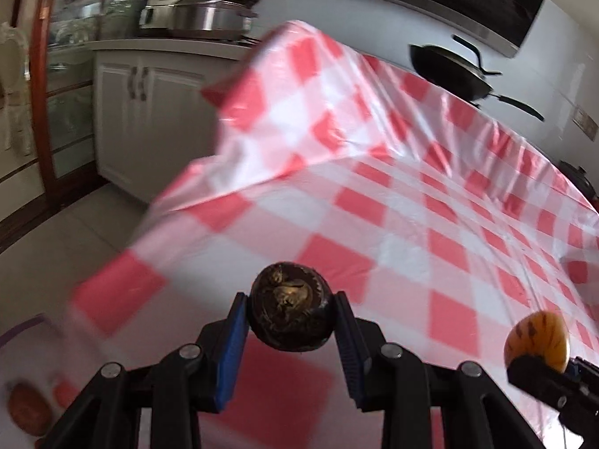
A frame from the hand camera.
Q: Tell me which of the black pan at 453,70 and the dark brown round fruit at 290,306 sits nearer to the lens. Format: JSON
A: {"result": "dark brown round fruit"}
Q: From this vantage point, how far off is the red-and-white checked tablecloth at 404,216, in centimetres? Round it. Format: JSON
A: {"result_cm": 30}
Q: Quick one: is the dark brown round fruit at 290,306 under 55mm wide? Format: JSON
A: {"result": true}
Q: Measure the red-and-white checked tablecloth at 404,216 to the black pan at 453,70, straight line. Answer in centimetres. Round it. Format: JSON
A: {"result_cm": 60}
